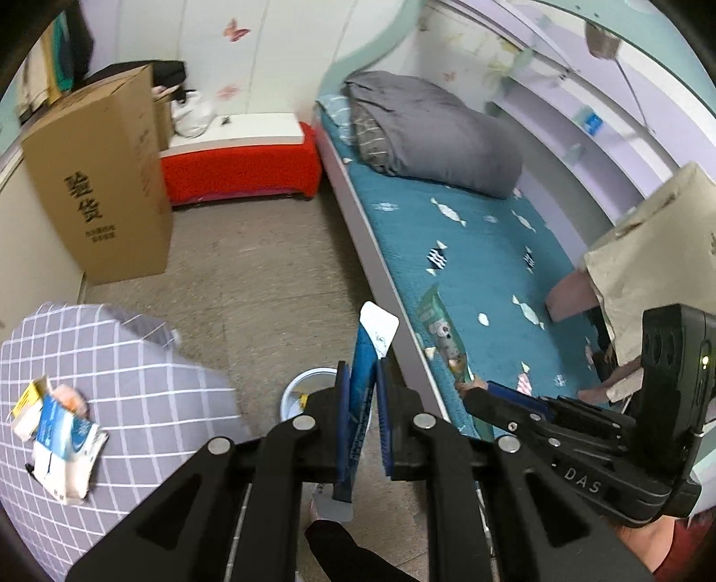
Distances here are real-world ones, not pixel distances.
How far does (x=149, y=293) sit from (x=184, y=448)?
40.34 inches

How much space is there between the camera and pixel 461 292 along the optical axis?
2.660 feet

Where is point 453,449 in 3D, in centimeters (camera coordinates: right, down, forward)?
(2.5, 4.1, 6.4)

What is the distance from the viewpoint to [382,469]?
33.68 inches

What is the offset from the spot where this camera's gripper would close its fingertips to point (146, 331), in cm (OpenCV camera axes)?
(-37.3, 2.0, 24.1)

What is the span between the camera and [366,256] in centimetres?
92.3

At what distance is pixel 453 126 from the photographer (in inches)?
36.74

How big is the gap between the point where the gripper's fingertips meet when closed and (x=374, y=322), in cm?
2.5

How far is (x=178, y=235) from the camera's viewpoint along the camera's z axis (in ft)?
3.578

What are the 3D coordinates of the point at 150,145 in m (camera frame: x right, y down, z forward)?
(-0.775, -0.568, 0.670)

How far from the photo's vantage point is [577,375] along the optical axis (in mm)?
788

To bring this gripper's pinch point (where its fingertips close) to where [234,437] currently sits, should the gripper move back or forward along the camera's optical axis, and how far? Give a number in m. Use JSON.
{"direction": "forward", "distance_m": 0.103}

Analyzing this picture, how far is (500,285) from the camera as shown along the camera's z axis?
88.8cm

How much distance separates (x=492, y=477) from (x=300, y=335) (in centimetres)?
102.2

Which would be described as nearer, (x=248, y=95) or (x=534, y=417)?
(x=534, y=417)

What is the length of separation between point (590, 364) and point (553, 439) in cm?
117.7

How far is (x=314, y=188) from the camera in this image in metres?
1.341

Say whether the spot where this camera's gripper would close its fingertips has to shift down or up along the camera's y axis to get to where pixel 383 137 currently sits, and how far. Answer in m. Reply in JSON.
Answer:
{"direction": "up", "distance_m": 0.636}

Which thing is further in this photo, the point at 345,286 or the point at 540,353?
the point at 345,286

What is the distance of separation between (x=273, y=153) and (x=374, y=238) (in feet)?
2.206

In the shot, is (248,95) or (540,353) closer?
(540,353)

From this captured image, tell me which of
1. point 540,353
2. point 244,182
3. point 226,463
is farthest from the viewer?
point 244,182

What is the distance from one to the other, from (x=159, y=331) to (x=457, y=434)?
54.5cm

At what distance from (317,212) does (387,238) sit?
0.696 m

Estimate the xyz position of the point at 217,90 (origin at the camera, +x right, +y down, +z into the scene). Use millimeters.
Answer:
(-710, -1039, 930)

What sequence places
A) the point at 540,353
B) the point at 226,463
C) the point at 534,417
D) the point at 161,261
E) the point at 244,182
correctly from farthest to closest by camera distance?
the point at 244,182, the point at 161,261, the point at 540,353, the point at 534,417, the point at 226,463

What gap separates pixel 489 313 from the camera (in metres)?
0.800
